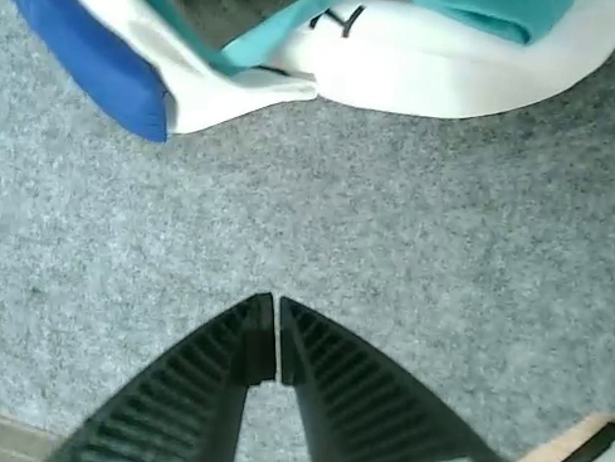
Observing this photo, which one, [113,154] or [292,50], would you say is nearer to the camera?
[292,50]

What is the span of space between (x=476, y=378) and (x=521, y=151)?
0.331 feet

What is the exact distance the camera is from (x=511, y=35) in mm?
173

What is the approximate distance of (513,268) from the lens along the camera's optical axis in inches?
9.50

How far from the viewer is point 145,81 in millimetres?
222

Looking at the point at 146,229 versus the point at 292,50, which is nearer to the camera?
the point at 292,50

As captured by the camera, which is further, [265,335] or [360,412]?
[265,335]

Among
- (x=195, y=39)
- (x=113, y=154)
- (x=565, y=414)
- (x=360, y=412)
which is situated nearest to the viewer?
(x=360, y=412)

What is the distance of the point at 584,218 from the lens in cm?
22.9

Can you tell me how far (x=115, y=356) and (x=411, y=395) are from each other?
0.762 feet

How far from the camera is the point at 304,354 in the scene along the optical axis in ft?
0.375

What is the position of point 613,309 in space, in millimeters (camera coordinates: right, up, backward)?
(124, -32, -233)

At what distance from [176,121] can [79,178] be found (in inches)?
2.51

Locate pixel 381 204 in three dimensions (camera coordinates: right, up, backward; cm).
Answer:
(3.2, 1.2, -24.7)

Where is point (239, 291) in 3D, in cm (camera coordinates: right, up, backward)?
(-3.3, -2.9, -27.2)

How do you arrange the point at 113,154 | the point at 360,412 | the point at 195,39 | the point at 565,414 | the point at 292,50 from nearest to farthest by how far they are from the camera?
the point at 360,412 → the point at 195,39 → the point at 292,50 → the point at 565,414 → the point at 113,154

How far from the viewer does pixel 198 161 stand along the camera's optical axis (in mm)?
263

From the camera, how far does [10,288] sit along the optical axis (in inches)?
11.84

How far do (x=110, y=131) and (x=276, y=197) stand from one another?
0.286 feet

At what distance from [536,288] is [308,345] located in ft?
0.508

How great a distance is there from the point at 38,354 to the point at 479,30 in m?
0.268

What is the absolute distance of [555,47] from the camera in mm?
174

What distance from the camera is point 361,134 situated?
24.3 cm
